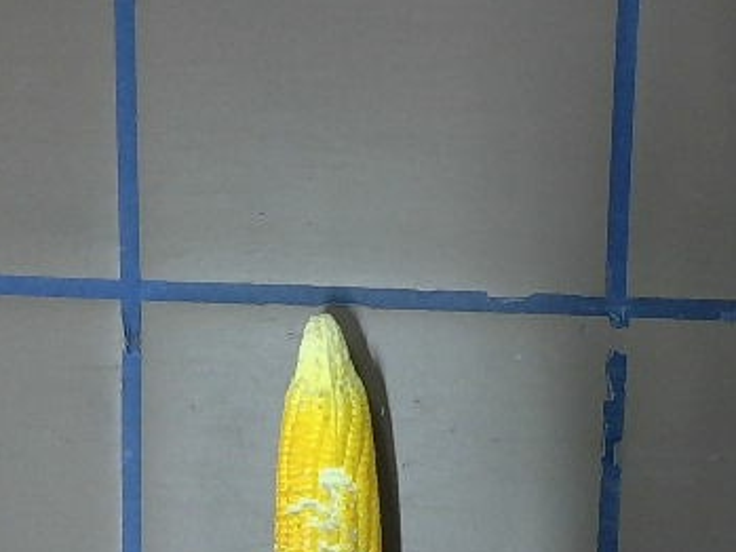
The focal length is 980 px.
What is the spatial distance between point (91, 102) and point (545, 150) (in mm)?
221

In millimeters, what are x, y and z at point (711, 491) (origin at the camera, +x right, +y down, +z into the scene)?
(168, 106, 465)

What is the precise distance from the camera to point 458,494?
0.485 meters

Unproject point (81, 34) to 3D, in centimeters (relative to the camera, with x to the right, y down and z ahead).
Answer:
(-13.7, -11.7, 48.6)

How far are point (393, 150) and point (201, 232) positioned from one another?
0.103 m

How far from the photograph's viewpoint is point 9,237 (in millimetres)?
503

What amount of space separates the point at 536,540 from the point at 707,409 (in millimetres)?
107

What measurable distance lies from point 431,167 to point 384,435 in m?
0.135

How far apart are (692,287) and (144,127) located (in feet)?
0.907

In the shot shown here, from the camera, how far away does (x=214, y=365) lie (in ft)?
1.628

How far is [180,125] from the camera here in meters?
0.484

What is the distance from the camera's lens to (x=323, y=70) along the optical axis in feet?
1.543

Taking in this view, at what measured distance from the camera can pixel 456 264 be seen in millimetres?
472

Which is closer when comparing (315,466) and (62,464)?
(315,466)

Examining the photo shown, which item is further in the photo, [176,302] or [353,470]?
[176,302]

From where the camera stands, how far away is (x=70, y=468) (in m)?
0.513

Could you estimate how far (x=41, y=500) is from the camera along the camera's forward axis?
0.518 metres

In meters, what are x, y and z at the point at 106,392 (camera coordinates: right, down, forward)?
(-0.131, 0.059, 0.506)

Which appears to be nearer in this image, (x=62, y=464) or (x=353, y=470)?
(x=353, y=470)

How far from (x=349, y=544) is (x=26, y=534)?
6.98 inches

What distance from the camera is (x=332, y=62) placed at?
46.9 centimetres
